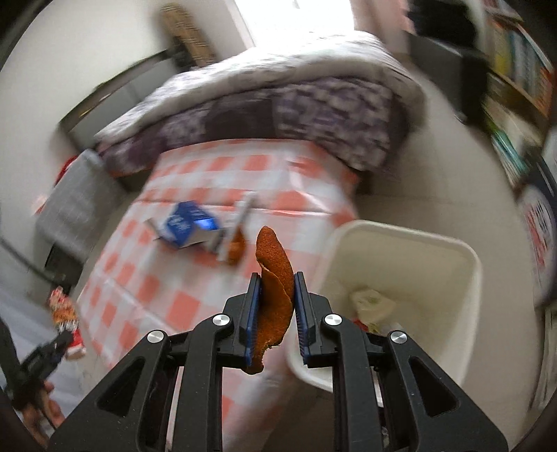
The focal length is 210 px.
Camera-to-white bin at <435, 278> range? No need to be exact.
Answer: 258 mm.
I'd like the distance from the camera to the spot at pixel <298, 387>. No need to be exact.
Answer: Close to 237 mm.
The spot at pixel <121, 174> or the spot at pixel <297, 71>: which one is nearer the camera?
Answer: That's the spot at pixel <297, 71>.
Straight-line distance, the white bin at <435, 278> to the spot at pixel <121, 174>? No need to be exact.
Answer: I'd say 1511 mm.
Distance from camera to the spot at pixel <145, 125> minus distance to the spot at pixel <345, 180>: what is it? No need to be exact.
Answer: Approximately 361 mm.
